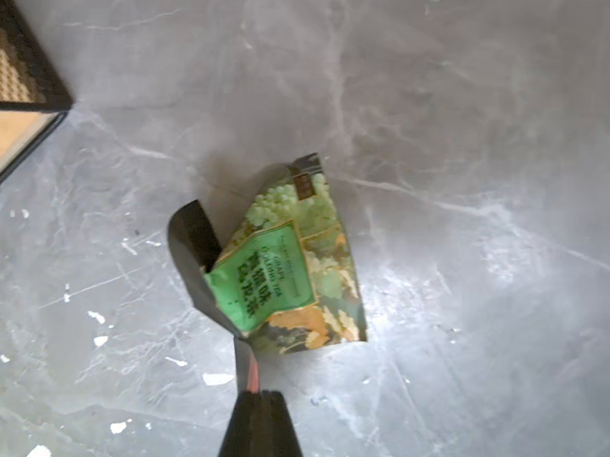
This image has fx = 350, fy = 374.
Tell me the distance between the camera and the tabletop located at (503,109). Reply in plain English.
It's about 13.5 cm away.

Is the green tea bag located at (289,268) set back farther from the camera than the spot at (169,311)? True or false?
false

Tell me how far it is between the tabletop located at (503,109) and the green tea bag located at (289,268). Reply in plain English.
About 9.4 cm, straight-line.

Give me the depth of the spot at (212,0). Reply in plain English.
About 13.5 cm from the camera.

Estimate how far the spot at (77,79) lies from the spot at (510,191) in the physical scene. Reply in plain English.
The distance is about 18.9 cm.

